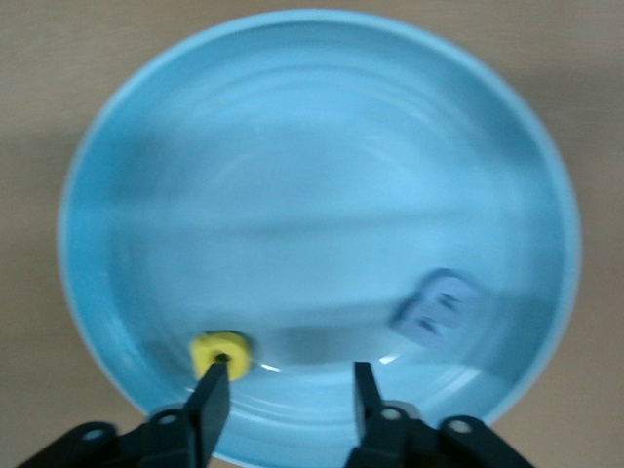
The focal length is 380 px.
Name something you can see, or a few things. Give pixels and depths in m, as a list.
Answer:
- blue plate (313, 117): 0.140 m

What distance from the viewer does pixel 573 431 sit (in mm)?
196

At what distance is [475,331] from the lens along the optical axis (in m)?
0.168

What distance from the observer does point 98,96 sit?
145mm

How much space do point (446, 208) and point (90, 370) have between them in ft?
0.627

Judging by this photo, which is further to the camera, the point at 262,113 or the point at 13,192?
the point at 13,192

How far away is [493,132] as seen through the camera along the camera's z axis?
132 millimetres

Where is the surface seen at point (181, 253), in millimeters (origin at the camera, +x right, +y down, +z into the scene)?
(-57, 6, 161)

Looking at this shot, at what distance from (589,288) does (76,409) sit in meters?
0.264

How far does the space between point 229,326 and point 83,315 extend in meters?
0.059

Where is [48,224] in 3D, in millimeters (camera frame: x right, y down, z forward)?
(-118, -6, 165)

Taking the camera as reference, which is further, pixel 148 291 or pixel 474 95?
pixel 148 291

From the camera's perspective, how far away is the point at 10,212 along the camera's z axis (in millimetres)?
164

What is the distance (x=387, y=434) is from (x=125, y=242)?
4.75 inches

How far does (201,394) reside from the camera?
0.132m

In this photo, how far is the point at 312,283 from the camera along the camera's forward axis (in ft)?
0.543

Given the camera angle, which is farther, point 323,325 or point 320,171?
point 323,325

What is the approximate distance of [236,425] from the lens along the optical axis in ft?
0.606
